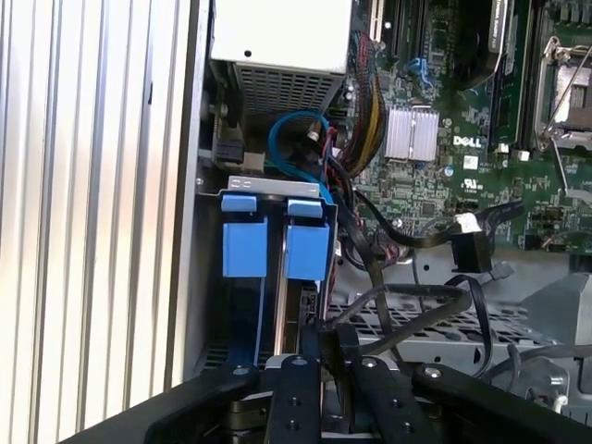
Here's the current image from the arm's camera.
the spot at pixel x=54, y=288 depth value (m):
0.322
the green motherboard at x=468, y=139 depth estimate (m):
0.322
Euclidean distance the spot at pixel x=30, y=249 to the spot at pixel x=54, y=288 (m):
0.039
the spot at pixel x=398, y=248 depth estimate (m):
0.318
Euclidean the green motherboard at x=468, y=139–the spot at pixel x=39, y=377 (m):
0.440
straight-line distance the spot at pixel x=572, y=248 to the spot at pixel x=560, y=182 (m):
0.063
depth of the spot at pixel x=560, y=182 (m):
0.324
